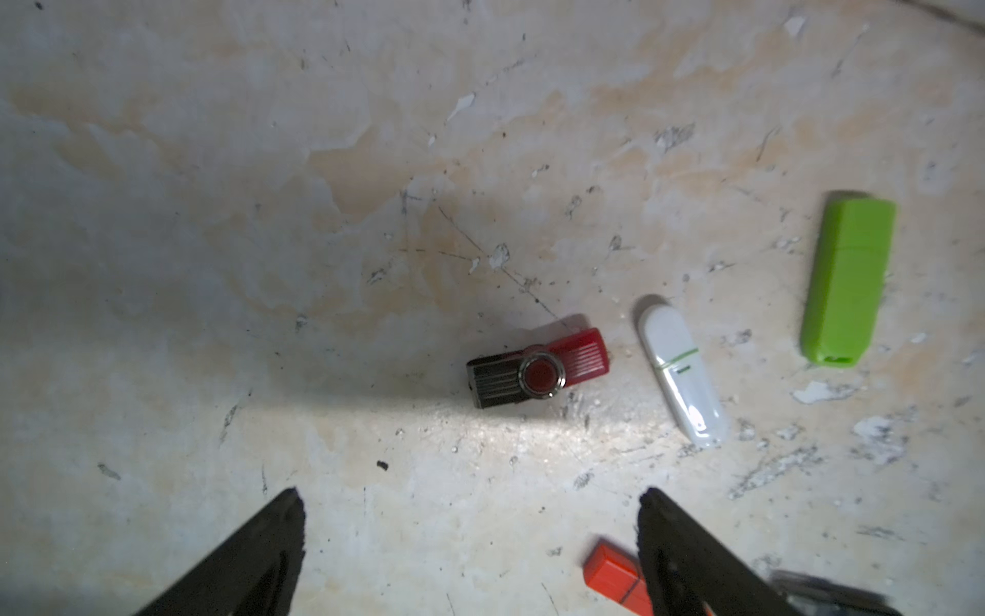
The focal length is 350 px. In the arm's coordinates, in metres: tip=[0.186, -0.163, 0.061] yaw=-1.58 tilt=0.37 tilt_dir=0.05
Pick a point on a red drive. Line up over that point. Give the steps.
Red drive: at (531, 373)
Going straight down, the gripper lands at: (484, 420)
Error right in the image ≈ 0.018 m
Error up in the image ≈ 0.023 m
Image right, in the arm's axes = (cos(yaw), sin(yaw)) = (cos(-1.58), sin(-1.58)) = (-0.009, -1.000)
Image up, in the arm's axes = (-sin(yaw), cos(yaw)) = (1.000, -0.009)
Move = error right × image right + error up × image up = 0.018 × (-0.009, -1.000) + 0.023 × (1.000, -0.009) = (0.023, -0.018) m
Target = tip + move = (0.186, -0.163) + (0.023, -0.018) = (0.209, -0.181) m
Length of the move = √(0.023² + (-0.018)²) = 0.029 m
Already lined up (within 0.02 m)? 0.029 ≥ 0.02, so no
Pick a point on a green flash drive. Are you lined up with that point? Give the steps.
Green flash drive: at (857, 225)
Going straight down, the gripper lands at: (484, 420)
Error right in the image ≈ 0.134 m
Error up in the image ≈ 0.074 m
Image right, in the arm's axes = (cos(yaw), sin(yaw)) = (cos(-1.58), sin(-1.58)) = (-0.009, -1.000)
Image up, in the arm's axes = (-sin(yaw), cos(yaw)) = (1.000, -0.009)
Move = error right × image right + error up × image up = 0.134 × (-0.009, -1.000) + 0.074 × (1.000, -0.009) = (0.073, -0.135) m
Target = tip + move = (0.186, -0.163) + (0.073, -0.135) = (0.259, -0.298) m
Length of the move = √(0.073² + (-0.135)²) = 0.153 m
Lined up (within 0.02 m)? 0.153 ≥ 0.02, so no
